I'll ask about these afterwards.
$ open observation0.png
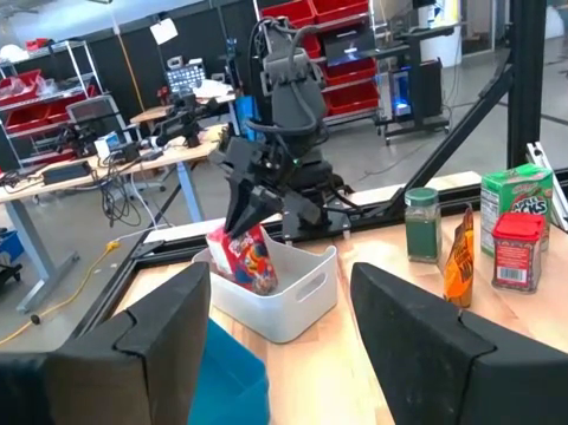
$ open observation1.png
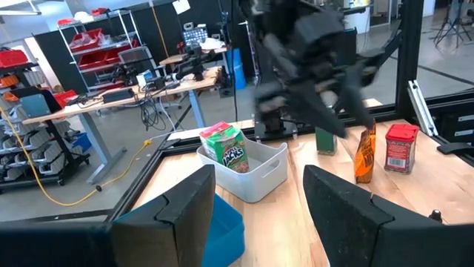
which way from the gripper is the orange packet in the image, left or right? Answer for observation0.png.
right
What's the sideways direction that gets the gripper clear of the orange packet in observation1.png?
left
